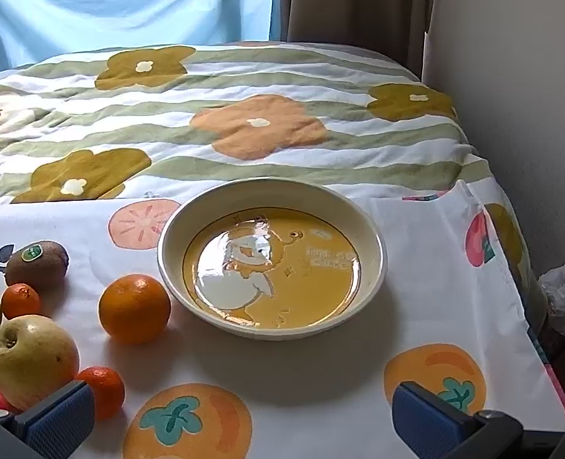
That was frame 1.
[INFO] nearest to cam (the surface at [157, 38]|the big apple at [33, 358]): the big apple at [33, 358]
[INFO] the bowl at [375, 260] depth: 403 mm
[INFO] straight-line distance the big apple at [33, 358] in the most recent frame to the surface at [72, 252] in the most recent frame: 174 mm
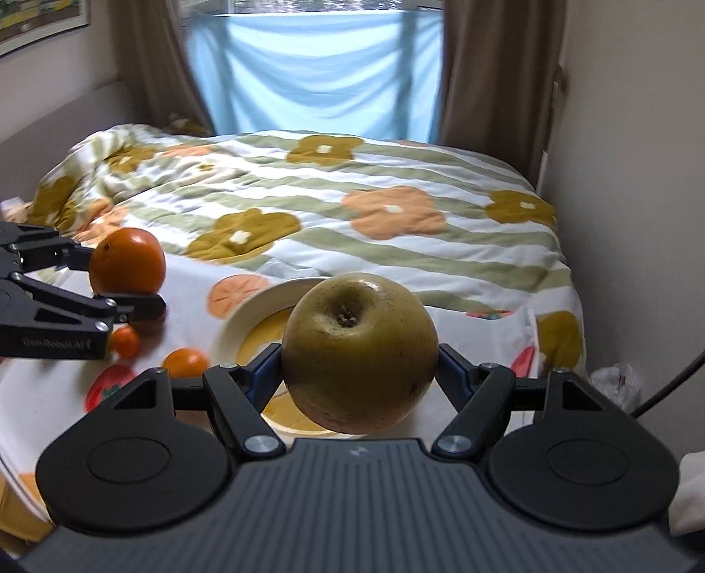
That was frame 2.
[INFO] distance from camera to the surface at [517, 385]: 84 mm
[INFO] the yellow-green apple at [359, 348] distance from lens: 106 mm
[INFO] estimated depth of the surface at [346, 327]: 115 mm
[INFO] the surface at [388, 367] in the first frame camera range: 352 mm
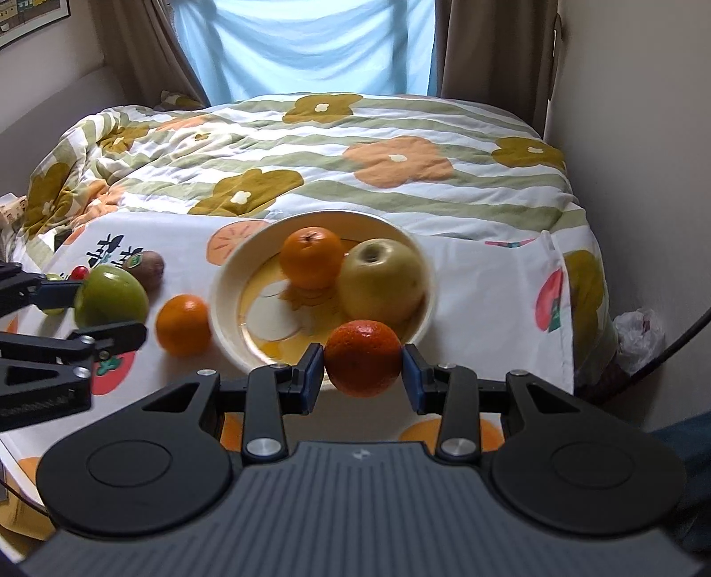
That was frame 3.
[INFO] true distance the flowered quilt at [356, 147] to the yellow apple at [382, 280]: 731 mm
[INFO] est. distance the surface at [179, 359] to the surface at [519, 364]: 302 mm
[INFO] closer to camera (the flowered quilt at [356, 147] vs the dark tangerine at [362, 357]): the dark tangerine
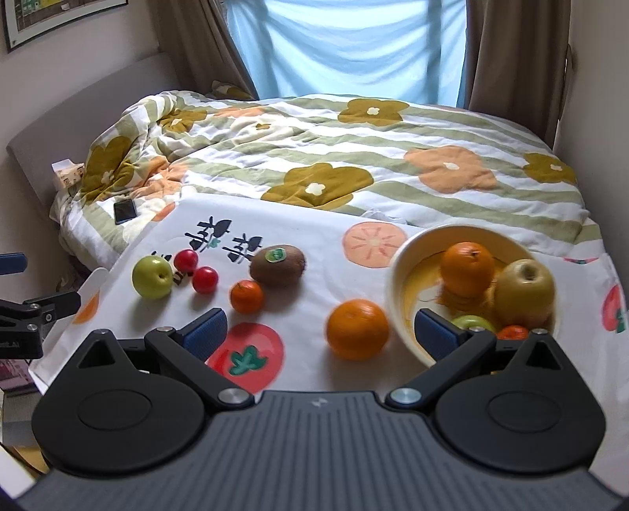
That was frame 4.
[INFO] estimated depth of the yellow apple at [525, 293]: 221 mm
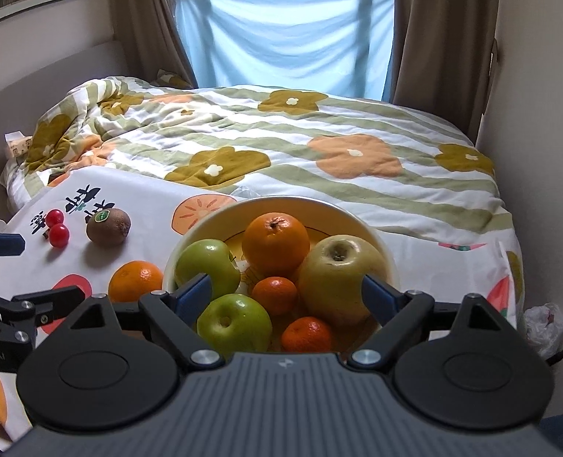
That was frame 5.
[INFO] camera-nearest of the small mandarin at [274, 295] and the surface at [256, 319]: the surface at [256, 319]
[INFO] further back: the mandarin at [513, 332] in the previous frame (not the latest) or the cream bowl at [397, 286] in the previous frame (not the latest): the cream bowl
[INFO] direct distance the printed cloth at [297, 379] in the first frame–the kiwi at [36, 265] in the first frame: 248 mm
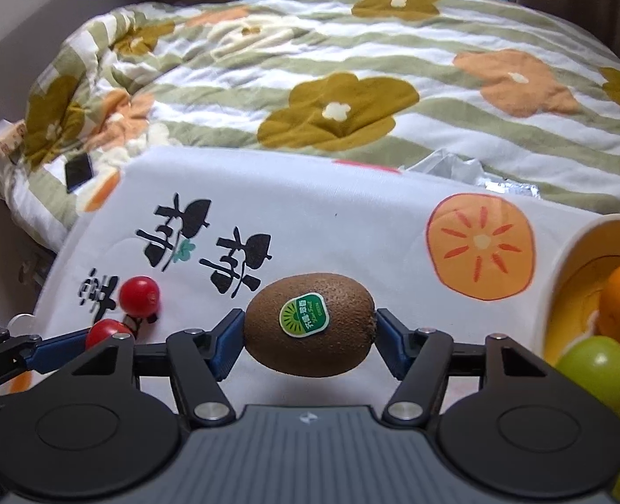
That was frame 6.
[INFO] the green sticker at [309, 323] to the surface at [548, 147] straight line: 565 mm
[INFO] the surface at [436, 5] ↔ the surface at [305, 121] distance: 610 mm
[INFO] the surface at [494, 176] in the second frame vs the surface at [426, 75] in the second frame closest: the surface at [494, 176] in the second frame
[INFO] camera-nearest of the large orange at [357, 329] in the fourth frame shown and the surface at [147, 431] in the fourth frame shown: the surface at [147, 431] in the fourth frame shown
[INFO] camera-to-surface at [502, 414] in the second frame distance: 72 mm
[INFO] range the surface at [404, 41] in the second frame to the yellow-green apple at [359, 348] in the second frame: 1540 mm
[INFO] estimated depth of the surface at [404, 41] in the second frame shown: 1200 mm
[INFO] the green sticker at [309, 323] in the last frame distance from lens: 116 mm
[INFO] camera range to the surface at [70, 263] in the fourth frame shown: 1013 mm
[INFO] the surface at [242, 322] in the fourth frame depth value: 300 mm
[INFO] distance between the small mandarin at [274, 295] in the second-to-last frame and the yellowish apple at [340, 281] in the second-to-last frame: 51 mm
